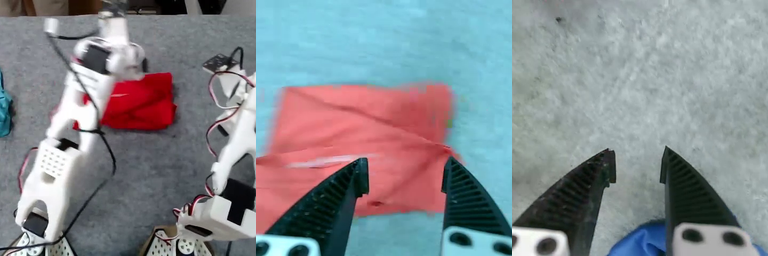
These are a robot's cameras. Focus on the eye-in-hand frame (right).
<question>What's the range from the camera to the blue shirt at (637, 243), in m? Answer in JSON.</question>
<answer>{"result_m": 0.272}</answer>
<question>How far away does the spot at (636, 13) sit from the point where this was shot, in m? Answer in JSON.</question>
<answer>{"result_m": 0.183}</answer>
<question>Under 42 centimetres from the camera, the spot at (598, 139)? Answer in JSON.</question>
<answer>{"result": true}</answer>
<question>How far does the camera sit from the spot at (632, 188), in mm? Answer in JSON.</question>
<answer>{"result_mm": 249}</answer>
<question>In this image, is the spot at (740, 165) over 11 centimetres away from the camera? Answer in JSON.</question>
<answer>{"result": true}</answer>
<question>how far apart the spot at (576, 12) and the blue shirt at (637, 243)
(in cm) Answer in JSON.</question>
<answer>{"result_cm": 23.8}</answer>
